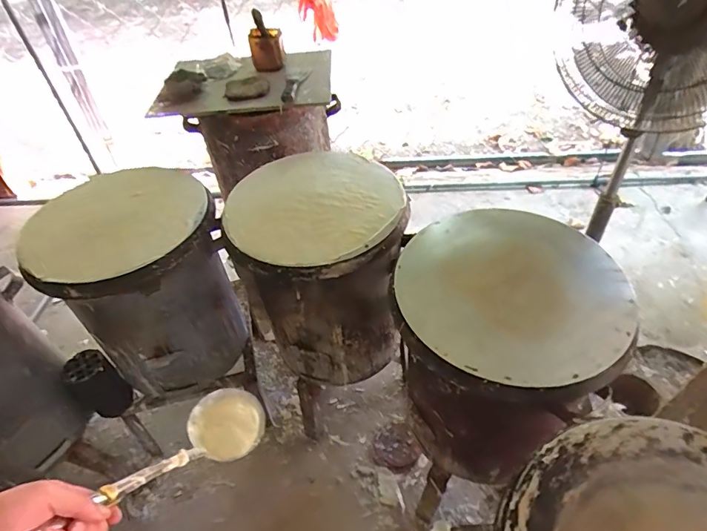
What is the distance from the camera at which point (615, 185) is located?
1.287 metres

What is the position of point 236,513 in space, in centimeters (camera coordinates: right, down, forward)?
(-34.1, 72.4, 130.2)

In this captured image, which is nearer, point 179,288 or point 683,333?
point 179,288

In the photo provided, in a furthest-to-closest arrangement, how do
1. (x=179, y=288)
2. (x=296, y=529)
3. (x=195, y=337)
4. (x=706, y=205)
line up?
(x=706, y=205) > (x=296, y=529) > (x=195, y=337) > (x=179, y=288)

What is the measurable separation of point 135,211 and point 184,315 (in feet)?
0.866

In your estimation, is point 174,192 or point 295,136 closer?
point 174,192

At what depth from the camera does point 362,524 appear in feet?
4.152

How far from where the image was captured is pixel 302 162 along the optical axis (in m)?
1.079

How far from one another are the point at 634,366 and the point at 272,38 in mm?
1271

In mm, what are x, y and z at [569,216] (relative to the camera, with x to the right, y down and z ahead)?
(1040, -237, 2146)

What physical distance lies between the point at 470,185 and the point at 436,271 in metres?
1.715

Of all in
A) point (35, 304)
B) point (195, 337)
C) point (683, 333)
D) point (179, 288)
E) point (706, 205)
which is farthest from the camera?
point (706, 205)

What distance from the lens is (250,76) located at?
4.131 feet

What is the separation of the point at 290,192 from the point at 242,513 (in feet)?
3.147

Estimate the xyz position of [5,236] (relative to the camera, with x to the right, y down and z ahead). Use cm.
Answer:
(-175.8, -14.8, 225.1)

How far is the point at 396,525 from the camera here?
1255 millimetres

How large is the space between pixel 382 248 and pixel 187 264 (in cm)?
40.8

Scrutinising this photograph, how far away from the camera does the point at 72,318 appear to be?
1920 millimetres

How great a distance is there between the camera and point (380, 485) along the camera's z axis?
132.0 cm

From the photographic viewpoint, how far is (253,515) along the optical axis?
129.9 cm

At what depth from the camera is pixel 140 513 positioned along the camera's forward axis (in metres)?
1.288

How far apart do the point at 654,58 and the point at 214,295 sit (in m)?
1.196

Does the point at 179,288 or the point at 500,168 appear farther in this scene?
the point at 500,168
